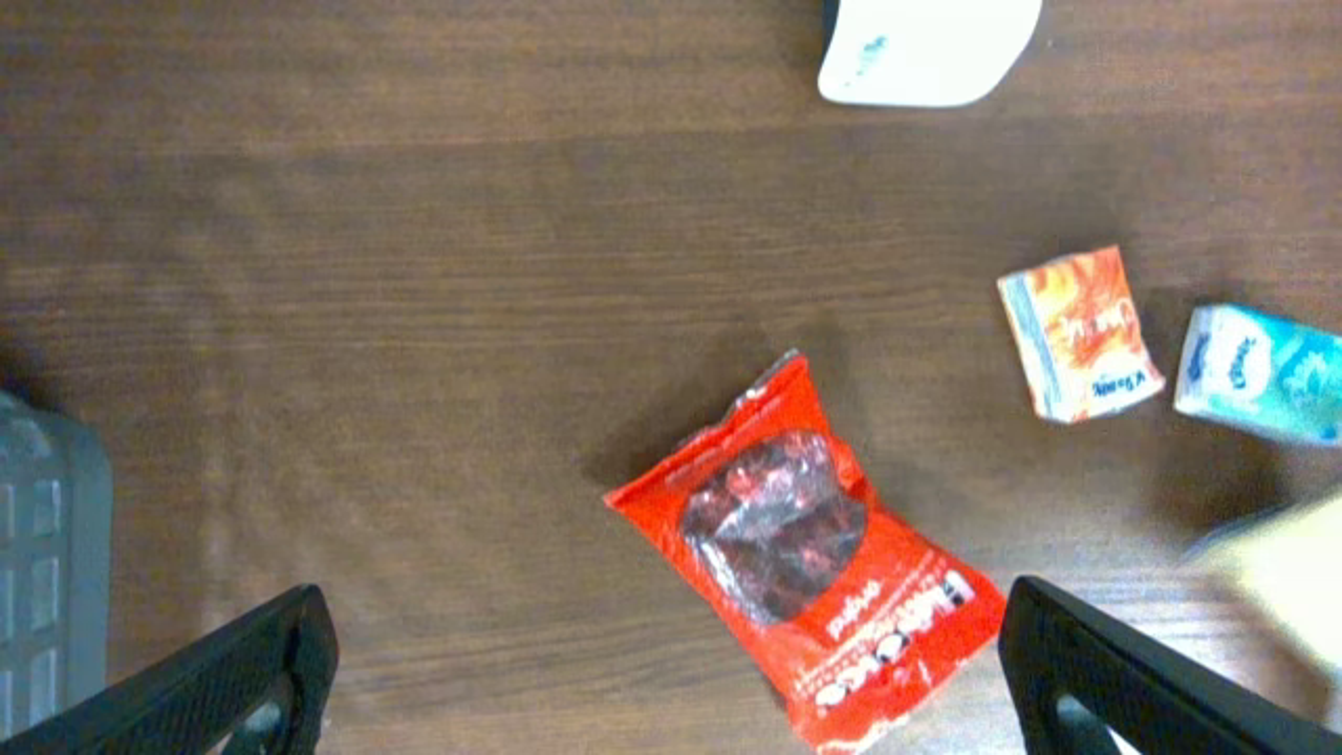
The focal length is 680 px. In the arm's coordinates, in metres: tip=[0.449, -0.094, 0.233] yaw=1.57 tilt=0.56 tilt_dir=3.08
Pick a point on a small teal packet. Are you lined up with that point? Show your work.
Small teal packet: at (1261, 370)
Going straight down, the gripper lands at: (651, 500)
Error right in the picture ≈ 0.295 m
Error up in the picture ≈ 0.065 m
Picture right, in the arm's axes = (cos(yaw), sin(yaw)) = (cos(1.57), sin(1.57)) = (0.001, 1.000)
Picture up, in the arm's axes = (-sin(yaw), cos(yaw)) = (-1.000, 0.001)
Move = error right * picture right + error up * picture up = 0.295 * (0.001, 1.000) + 0.065 * (-1.000, 0.001) = (-0.065, 0.295) m
New position = tip + move = (0.449, -0.094) + (-0.065, 0.295) = (0.384, 0.201) m
Distance to move = sqrt((-0.065)^2 + 0.295^2) = 0.302 m
Lined up (within 0.02 m)? 0.302 >= 0.02, so no
